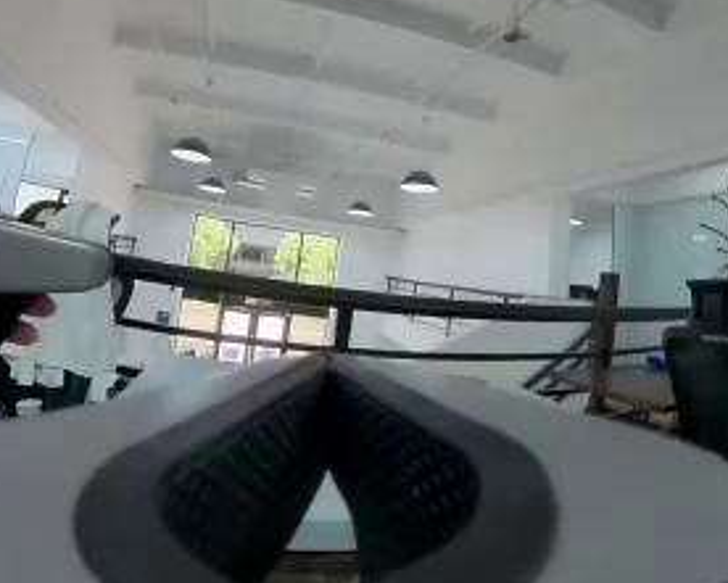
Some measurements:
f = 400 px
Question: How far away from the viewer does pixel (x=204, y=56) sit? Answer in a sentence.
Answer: It's 13.8 ft away.

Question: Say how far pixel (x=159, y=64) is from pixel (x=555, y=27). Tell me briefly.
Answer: Straight line: 16.8 ft.

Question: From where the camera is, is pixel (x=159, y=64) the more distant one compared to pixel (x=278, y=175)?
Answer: No

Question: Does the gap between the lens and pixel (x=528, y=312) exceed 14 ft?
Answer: No

